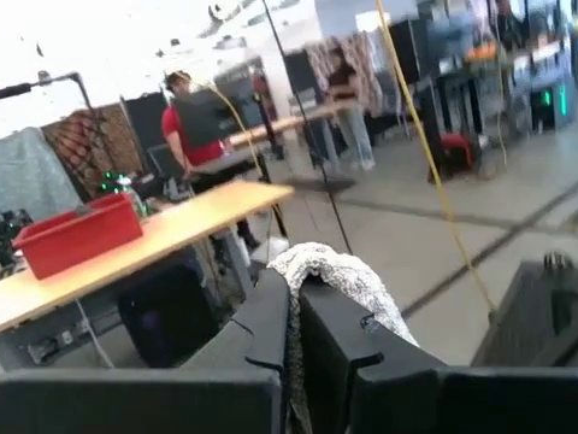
<question>Could you estimate how far pixel column 446, row 317 is from the camera?</question>
<answer>Around 7.3 feet</answer>
<question>Say how far pixel column 384, row 269 is from pixel column 87, row 227.</question>
<answer>Around 6.6 feet</answer>
<question>Which is nearer to the camera, would you say: pixel column 87, row 227 or pixel column 511, row 207?</question>
<answer>Pixel column 87, row 227</answer>
<question>camera distance: pixel column 314, row 121 less than pixel column 384, row 269? True or false?</question>
<answer>False</answer>
<question>Of the two, pixel column 202, row 200 and pixel column 375, row 172, which one is farther back?</question>
<answer>Pixel column 375, row 172</answer>
